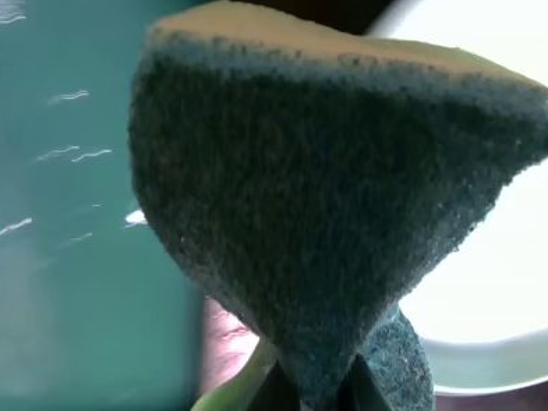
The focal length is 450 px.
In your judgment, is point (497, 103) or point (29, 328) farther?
point (29, 328)

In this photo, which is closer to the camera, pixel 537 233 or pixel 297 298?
pixel 297 298

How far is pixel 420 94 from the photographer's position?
64mm

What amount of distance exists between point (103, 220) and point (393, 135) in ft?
0.399

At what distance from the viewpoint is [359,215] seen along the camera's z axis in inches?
2.64

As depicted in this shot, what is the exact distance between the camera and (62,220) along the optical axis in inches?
6.21

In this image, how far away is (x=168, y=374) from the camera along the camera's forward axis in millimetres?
193

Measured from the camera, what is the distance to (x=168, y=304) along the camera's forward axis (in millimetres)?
177

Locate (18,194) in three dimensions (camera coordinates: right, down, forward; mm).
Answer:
(-81, -3, 152)

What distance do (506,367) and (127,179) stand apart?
0.173m

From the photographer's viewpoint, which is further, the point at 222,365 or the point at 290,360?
the point at 222,365

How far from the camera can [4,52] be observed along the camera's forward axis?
133 millimetres

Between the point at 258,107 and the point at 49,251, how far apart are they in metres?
0.126

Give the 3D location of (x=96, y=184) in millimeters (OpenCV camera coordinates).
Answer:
(-57, -7, 153)

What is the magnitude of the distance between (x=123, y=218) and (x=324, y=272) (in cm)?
10.7

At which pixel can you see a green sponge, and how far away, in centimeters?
(329, 204), 6.7 centimeters

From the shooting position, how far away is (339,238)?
6.8 cm

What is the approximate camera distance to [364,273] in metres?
0.070
